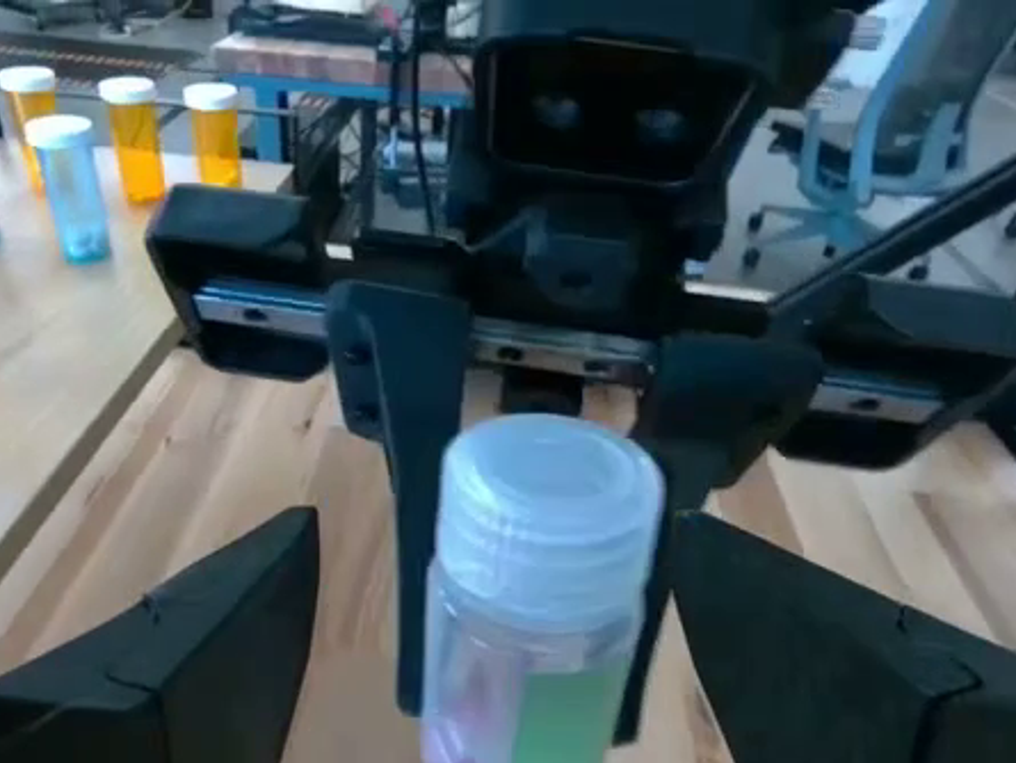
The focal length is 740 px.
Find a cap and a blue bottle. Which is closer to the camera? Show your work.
Cap: pixel (553, 487), depth ~ 10.4 cm
Blue bottle: pixel (60, 133), depth ~ 31.5 cm
Depths: 10.4 < 31.5
Closer to the camera: cap
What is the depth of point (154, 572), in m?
0.385
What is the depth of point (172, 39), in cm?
407.7
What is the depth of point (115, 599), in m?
0.370
